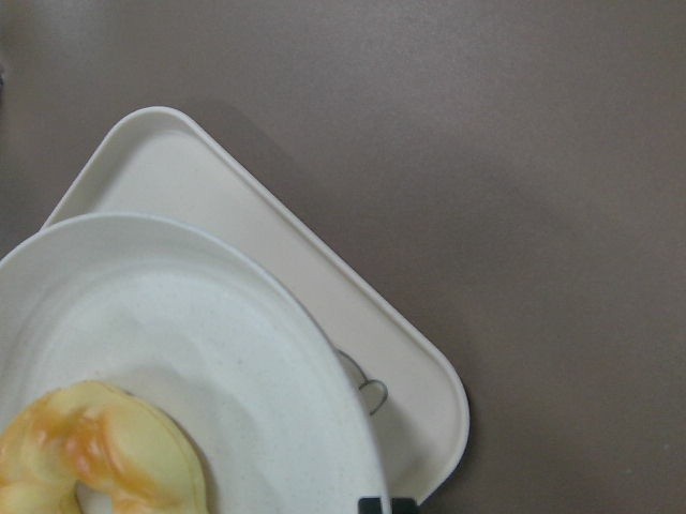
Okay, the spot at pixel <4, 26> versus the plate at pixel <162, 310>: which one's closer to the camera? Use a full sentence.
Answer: The spot at pixel <4, 26> and the plate at pixel <162, 310> differ in depth, and the closer of them is the plate at pixel <162, 310>.
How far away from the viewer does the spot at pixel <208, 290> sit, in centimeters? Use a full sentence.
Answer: The range from the camera to the spot at pixel <208, 290> is 19.0 centimetres.
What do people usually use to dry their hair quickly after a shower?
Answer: A hair dryer
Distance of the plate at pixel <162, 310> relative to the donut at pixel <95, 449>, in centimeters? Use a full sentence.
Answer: A string stretched from the donut at pixel <95, 449> to the plate at pixel <162, 310> would measure 5.6 centimetres.
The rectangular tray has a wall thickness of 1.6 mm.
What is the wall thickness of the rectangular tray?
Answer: 1.6 mm
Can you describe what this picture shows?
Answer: A round white plate holding a yellow ring-shaped pastry rests over a cream rectangular tray on a brownish-grey surface.
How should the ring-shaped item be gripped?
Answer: Gently, so it isn't squashed.
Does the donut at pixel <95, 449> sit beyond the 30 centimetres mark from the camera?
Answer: no
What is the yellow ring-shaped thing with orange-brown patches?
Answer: It looks like a donut or a toy version of one.
